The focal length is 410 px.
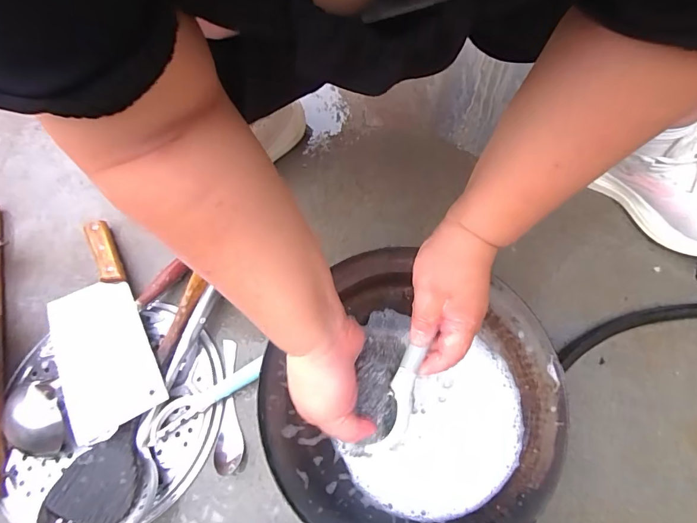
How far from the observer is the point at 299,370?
0.33 metres

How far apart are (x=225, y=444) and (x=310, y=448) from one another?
0.10 meters

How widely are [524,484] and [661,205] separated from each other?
0.40 m

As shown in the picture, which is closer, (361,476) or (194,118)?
(194,118)

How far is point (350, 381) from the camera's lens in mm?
339

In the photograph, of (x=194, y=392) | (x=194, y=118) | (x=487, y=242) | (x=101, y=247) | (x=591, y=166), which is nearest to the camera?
(x=194, y=118)

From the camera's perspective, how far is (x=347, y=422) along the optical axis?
33.7cm

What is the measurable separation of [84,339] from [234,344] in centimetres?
19.0

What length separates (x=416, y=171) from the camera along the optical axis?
2.164 ft

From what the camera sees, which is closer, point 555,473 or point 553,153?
point 553,153

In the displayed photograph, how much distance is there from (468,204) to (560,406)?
246 mm

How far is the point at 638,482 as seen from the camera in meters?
0.46

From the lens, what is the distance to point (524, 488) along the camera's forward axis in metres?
0.42

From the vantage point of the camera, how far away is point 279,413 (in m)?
0.45

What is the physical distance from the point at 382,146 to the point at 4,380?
0.63 m

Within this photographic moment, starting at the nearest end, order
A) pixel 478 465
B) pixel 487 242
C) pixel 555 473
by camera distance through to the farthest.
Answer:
pixel 487 242 → pixel 555 473 → pixel 478 465

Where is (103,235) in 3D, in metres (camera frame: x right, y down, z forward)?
(-0.366, -0.039, 0.610)

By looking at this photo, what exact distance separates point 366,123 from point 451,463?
52.7 centimetres

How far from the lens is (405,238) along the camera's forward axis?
60.3 centimetres

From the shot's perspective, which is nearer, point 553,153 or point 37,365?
point 553,153

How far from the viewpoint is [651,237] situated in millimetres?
569

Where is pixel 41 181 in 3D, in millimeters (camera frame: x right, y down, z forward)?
(-531, -138, 704)

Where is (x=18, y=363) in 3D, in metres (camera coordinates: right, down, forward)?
(-0.446, 0.138, 0.550)
